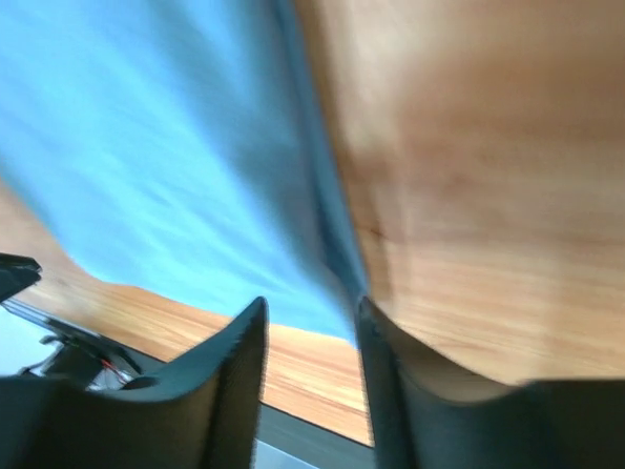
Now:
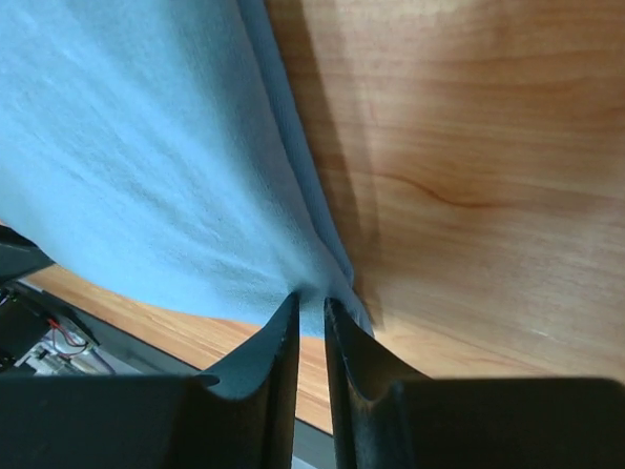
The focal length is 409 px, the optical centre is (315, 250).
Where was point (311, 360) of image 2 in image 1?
[326, 365]
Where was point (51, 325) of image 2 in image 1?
[104, 365]
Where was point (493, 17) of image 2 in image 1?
[389, 151]
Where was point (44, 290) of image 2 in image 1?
[100, 334]
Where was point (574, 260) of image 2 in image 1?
[467, 269]
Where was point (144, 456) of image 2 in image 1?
on the gripper
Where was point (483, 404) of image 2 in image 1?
on the gripper
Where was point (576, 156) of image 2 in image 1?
[447, 212]
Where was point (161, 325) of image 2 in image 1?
hidden
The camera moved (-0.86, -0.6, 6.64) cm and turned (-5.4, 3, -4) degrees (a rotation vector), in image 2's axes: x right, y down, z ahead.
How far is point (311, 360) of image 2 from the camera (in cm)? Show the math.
In image 1: (326, 365)
Lens distortion: small
Corrected for the turn = (326, 365) rotated by (5.4, -3, 4) degrees = (298, 324)
Shift in y = 324 - 360 = -36 px
Pixels from centre = 324 - 250 = 74 px
Depth = (focal length · move down - pixels from centre · move ahead) / shift = (409 · (-0.6) - 74 · 6.64) / (-36) = (-245.4 - 491.36) / (-36) = -736.76 / (-36) = 20.5 cm
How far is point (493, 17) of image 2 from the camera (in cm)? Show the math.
In image 1: (389, 151)
Lens distortion: small
Corrected for the turn = (389, 151) rotated by (5.4, -3, 4) degrees = (377, 115)
Shift in x = 377 - 493 = -116 px
Pixels from centre = 377 - 315 = 62 px
Depth = (focal length · move right - pixels from centre · move ahead) / shift = (409 · (-0.86) - 62 · 6.64) / (-116) = (-351.74 - 411.68) / (-116) = -763.42 / (-116) = 6.6 cm
